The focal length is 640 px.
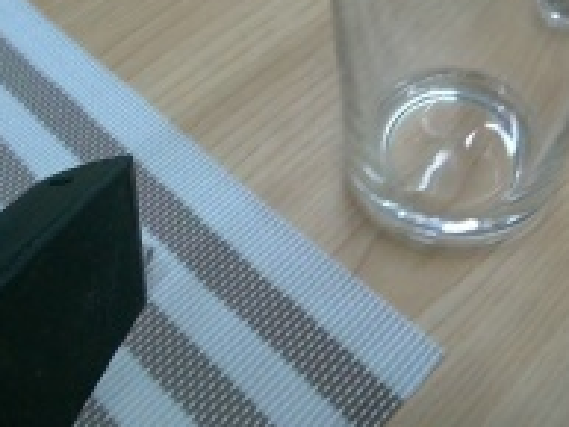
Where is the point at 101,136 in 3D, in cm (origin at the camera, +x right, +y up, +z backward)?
(-5.2, 2.3, -19.1)

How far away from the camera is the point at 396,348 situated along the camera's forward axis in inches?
5.79

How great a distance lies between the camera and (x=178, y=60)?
0.205 meters

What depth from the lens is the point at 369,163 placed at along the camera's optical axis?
0.147m

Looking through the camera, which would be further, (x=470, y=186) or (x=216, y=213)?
(x=216, y=213)

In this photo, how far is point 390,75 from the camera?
118 millimetres

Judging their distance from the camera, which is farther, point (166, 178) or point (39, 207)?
point (166, 178)

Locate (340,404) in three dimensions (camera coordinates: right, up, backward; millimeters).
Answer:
(13, -42, -142)

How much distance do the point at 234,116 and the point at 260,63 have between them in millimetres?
22

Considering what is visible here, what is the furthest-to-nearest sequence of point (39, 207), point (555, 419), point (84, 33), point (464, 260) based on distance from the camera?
1. point (84, 33)
2. point (464, 260)
3. point (555, 419)
4. point (39, 207)

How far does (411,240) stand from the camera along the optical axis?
15.8 cm

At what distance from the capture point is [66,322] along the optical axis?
7.9 cm

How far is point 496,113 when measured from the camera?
119mm

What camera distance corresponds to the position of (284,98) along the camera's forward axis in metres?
0.192

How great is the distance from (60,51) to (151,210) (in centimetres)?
7.3

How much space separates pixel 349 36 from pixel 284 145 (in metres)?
0.065

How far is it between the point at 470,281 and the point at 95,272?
98 millimetres

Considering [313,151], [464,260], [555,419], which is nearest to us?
[555,419]

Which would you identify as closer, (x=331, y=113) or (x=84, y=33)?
(x=331, y=113)

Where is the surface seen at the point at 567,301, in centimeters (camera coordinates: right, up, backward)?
(6.8, -2.1, -14.8)

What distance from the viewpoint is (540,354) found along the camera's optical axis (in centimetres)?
14.3

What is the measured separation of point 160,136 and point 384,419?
100mm

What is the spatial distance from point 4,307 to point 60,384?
0.015 metres
